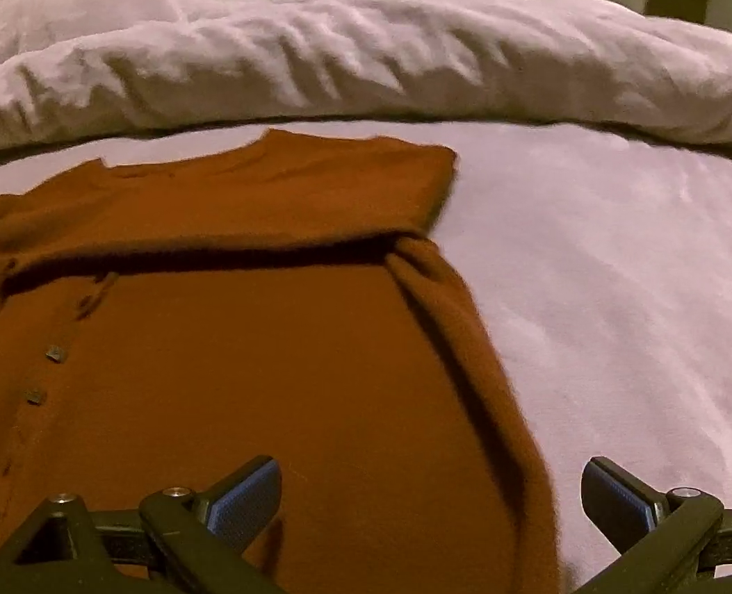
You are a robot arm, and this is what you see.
From where this photo was taken, how far away is pixel column 400, row 259? Measure in cm.
about 29.4 centimetres
Measure pixel column 579, row 249 to pixel column 400, row 259, straight line. Measure in cm.
about 12.4 centimetres
Depth check: which is nearer the camera, pixel column 144, row 363 or pixel column 579, row 249?
pixel column 144, row 363
